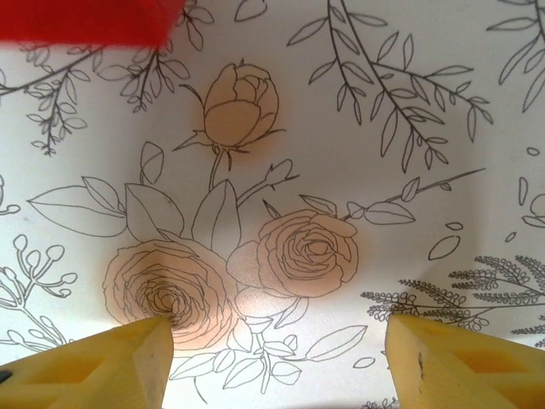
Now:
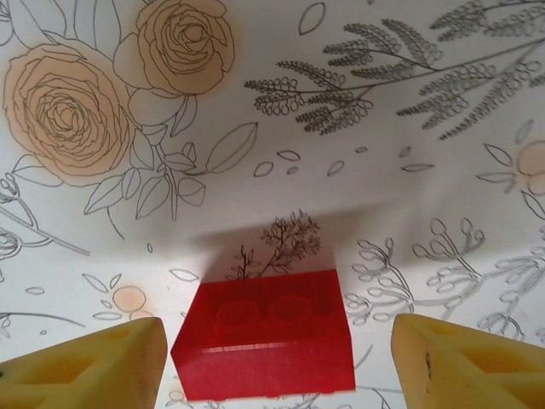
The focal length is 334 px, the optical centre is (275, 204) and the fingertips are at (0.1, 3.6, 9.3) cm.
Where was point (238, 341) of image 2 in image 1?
out of view
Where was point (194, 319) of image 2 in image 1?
out of view
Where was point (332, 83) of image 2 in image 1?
[451, 301]
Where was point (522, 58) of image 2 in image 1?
out of view
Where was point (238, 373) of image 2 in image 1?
out of view
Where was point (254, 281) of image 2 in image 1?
out of view
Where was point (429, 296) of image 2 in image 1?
out of view
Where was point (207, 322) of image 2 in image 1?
out of view
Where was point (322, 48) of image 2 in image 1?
[448, 273]
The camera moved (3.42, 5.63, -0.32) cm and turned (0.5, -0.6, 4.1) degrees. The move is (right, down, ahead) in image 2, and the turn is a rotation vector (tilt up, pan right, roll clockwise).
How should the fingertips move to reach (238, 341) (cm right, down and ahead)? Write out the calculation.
Same point in image 1: out of view, so can't triangulate
Depth ~ 8.8 cm
Right of the camera = (x - centre x) * depth / focal length = (238 - 275) * 8.8 / 334 = -1.0 cm
Down from the camera = (y - centre y) * depth / focal length = (341 - 204) * 8.8 / 334 = 3.6 cm
Offset = (right, down, depth) - fingertips = (-1.0, 3.6, 8.8) - (0.1, 3.6, 9.3) = (-1.1, 0.0, -0.5) cm
Between the fingers? yes
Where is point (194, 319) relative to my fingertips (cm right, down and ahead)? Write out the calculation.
Same point in image 1: out of view, so can't triangulate
Depth ~ 9.8 cm
Right of the camera = (x - centre x) * depth / focal length = (194 - 275) * 9.8 / 334 = -2.4 cm
Down from the camera = (y - centre y) * depth / focal length = (319 - 204) * 9.8 / 334 = 3.4 cm
Offset = (right, down, depth) - fingertips = (-2.4, 3.4, 9.8) - (0.1, 3.6, 9.3) = (-2.5, -0.2, 0.5) cm
Between the fingers? maybe
